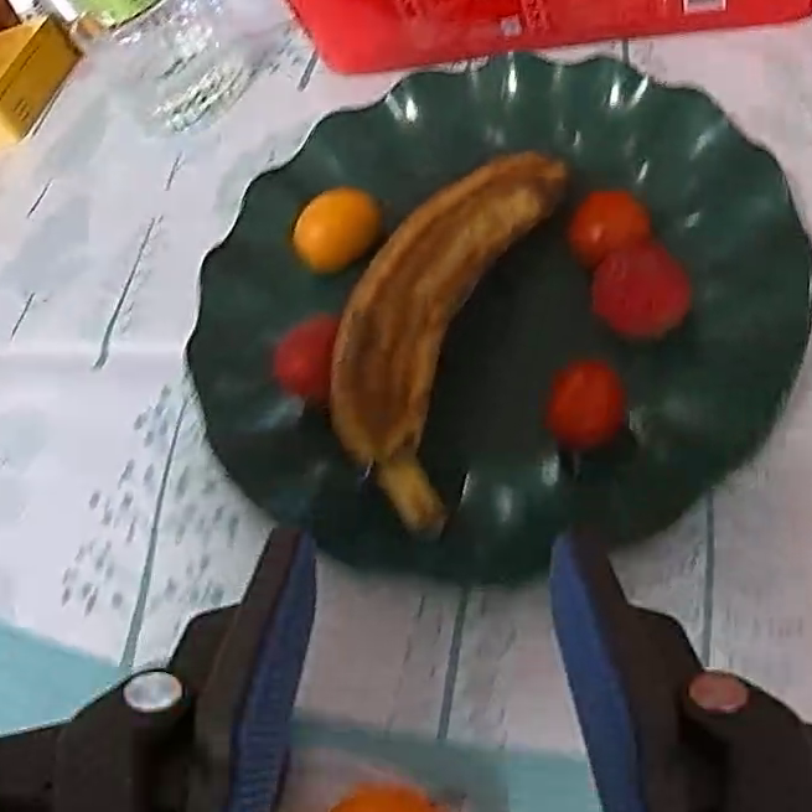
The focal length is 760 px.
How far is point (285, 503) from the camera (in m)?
0.252
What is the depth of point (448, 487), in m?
0.254
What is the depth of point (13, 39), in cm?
50.4
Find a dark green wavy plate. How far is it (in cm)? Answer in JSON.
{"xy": [708, 388], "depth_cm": 23.9}
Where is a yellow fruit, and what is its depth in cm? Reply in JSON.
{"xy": [336, 232], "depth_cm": 30.5}
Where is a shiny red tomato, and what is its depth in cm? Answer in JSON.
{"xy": [611, 221], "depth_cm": 27.0}
